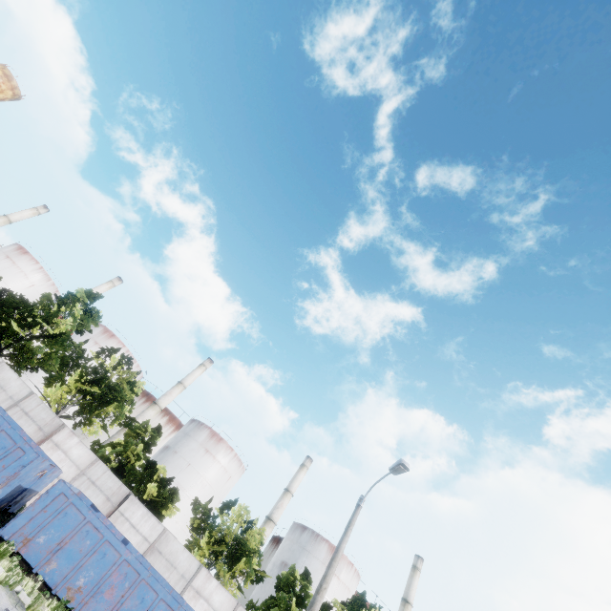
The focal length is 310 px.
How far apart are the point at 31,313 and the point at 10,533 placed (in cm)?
1702

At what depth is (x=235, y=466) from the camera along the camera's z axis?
48906 millimetres

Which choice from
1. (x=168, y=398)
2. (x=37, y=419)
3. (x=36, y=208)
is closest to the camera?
(x=37, y=419)

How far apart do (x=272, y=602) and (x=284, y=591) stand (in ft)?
4.22

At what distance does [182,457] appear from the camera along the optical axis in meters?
45.7

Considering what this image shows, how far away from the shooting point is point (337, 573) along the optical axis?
44.7m

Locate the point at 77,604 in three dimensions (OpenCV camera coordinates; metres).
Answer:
(-7.84, 10.31, 10.52)

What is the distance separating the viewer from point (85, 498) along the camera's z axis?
15.2 m

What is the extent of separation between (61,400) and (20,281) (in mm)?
42379

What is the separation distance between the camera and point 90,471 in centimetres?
1794

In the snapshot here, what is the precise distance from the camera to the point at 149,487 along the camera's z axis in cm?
2056

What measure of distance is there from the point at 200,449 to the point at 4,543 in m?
39.8

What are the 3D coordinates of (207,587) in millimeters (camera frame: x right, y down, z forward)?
(-5470, 15771, 17078)

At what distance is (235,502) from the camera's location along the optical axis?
2350cm

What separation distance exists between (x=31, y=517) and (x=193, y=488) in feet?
125

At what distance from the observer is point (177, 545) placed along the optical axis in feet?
57.6

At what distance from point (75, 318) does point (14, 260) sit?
4217 cm

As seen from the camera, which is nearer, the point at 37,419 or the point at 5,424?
the point at 5,424

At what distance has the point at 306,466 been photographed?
53125 millimetres

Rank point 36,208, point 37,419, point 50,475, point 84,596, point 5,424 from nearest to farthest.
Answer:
point 84,596
point 5,424
point 50,475
point 37,419
point 36,208

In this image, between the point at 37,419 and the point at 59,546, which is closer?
the point at 59,546

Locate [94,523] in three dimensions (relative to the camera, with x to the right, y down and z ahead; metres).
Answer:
(-8.10, 8.39, 11.75)

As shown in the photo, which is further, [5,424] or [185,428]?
[185,428]
